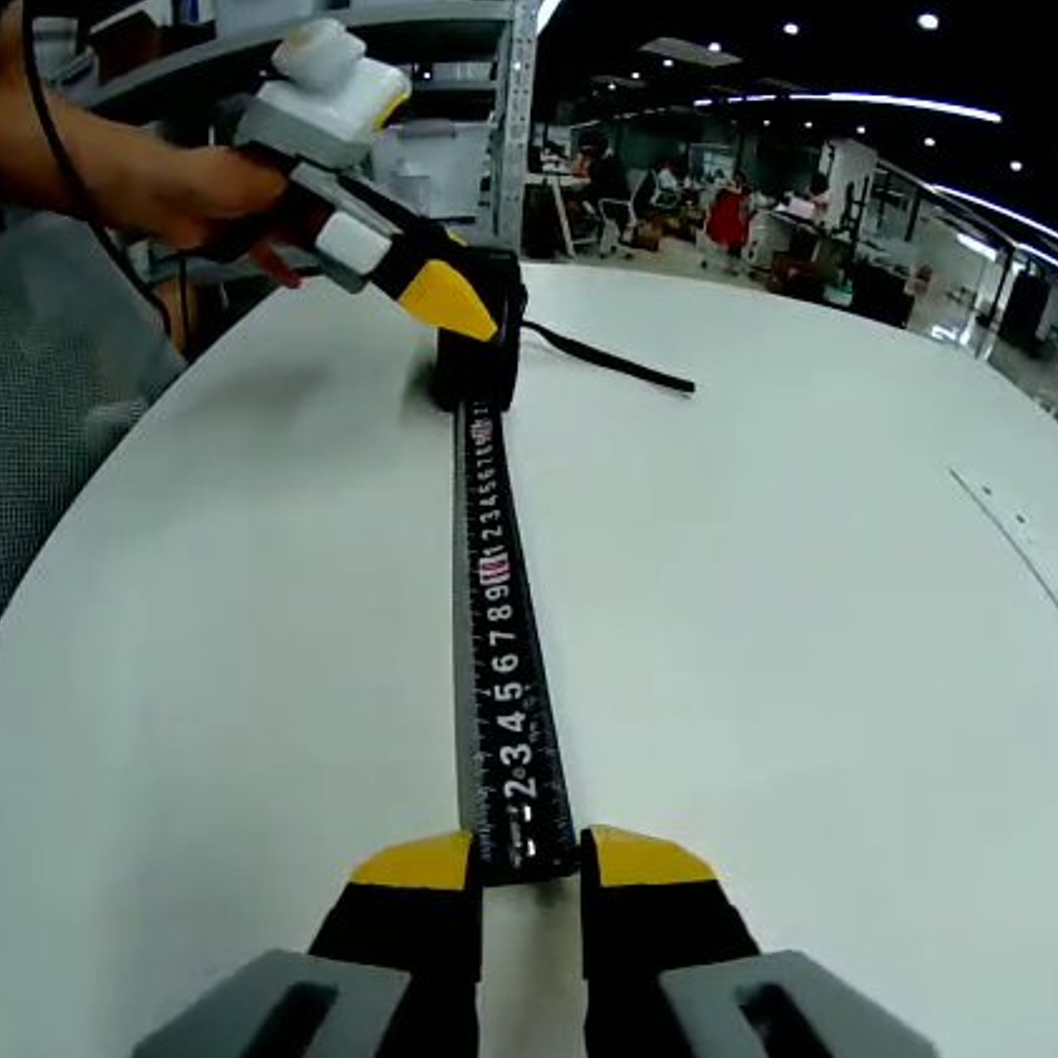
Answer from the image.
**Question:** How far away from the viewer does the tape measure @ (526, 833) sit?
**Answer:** 12 cm.

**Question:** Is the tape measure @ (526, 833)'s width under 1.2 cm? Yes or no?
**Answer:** No.

